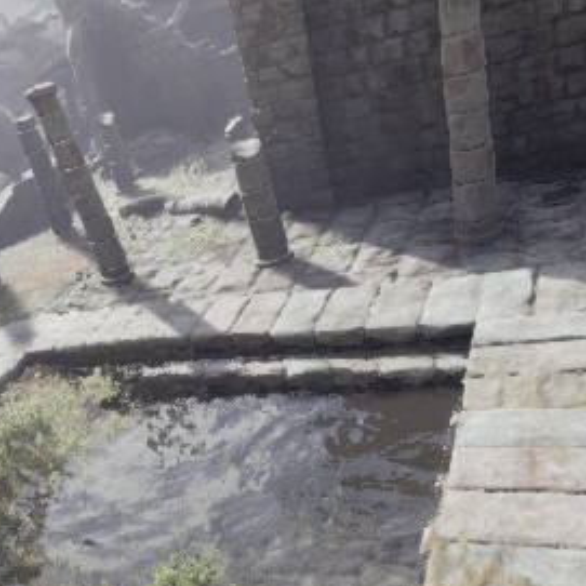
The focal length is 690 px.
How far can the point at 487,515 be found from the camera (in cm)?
622

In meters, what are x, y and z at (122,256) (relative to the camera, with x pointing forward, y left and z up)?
(14.46, 3.58, 0.76)

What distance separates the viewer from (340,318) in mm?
10262

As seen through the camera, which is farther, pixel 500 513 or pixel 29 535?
pixel 29 535

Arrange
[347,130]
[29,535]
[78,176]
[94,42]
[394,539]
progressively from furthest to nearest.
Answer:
1. [94,42]
2. [347,130]
3. [78,176]
4. [29,535]
5. [394,539]

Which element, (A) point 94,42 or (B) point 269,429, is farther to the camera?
(A) point 94,42

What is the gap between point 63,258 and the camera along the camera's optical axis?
16719 mm

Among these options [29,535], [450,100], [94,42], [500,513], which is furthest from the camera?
[94,42]

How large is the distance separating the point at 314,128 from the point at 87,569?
33.3 ft

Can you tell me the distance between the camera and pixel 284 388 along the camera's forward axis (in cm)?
1001

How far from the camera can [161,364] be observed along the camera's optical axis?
11.2 m

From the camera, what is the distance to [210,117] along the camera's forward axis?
85.3ft

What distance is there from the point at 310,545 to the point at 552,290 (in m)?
4.59

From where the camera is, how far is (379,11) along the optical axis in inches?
552

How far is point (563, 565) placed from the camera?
561 centimetres

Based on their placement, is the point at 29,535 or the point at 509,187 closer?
the point at 29,535

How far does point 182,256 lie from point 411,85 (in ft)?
16.9

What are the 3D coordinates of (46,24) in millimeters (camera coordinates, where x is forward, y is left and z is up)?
(49208, 16974, 17832)

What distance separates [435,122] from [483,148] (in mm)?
3179

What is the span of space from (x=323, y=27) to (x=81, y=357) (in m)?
7.50

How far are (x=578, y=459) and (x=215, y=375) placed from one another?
5.51 m

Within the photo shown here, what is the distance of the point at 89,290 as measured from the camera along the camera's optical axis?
14635 millimetres

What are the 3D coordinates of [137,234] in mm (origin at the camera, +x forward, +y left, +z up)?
(17303, 3879, 1405)
